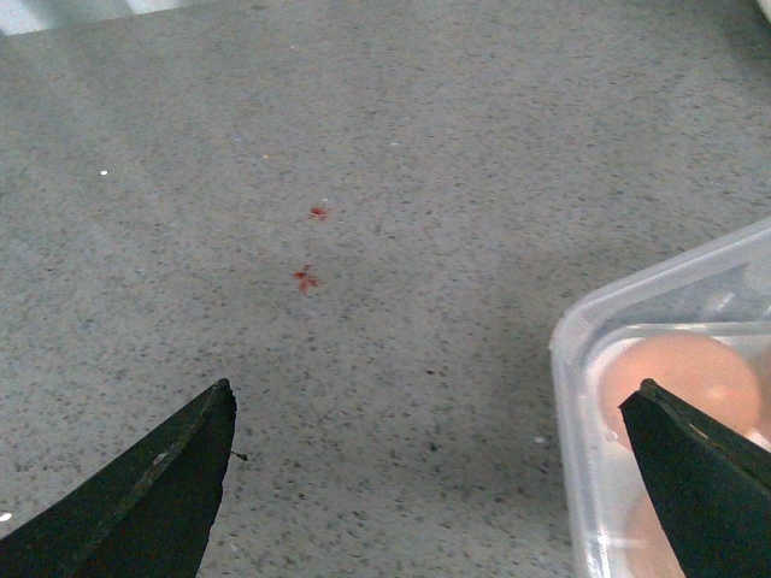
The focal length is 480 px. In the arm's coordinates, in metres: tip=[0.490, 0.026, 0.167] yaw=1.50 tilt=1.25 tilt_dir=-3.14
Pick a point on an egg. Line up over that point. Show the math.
Egg: pixel (694, 366)
Going straight down, the gripper lands at: (462, 535)
Error right in the picture ≈ 0.074 m
Error up in the picture ≈ 0.026 m
Picture right, in the arm's axes = (cos(yaw), sin(yaw)) = (cos(1.50), sin(1.50)) = (0.071, 0.997)
Picture up, in the arm's axes = (-sin(yaw), cos(yaw)) = (-0.997, 0.071)
Move = error right × picture right + error up × picture up = 0.074 × (0.071, 0.997) + 0.026 × (-0.997, 0.071) = (-0.021, 0.076) m
Goal = tip + move = (0.490, 0.026) + (-0.021, 0.076) = (0.469, 0.102) m
Length of the move = √((-0.021)² + 0.076²) = 0.079 m
Lined up before the move (within 0.02 m)? 0.079 ≥ 0.02, so no
